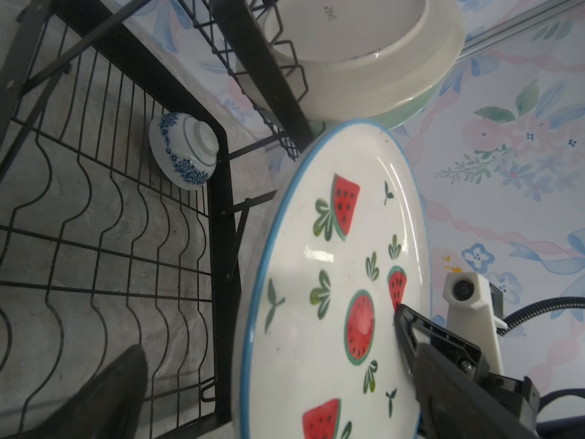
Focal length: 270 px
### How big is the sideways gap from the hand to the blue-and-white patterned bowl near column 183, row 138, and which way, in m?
left 0.129 meters

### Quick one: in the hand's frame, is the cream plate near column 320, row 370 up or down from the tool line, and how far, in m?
down 0.038 meters

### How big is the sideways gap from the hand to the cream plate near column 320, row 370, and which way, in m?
right 0.020 meters

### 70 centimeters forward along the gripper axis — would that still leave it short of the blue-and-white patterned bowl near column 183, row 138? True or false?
false

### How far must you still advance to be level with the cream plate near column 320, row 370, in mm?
21 millimeters

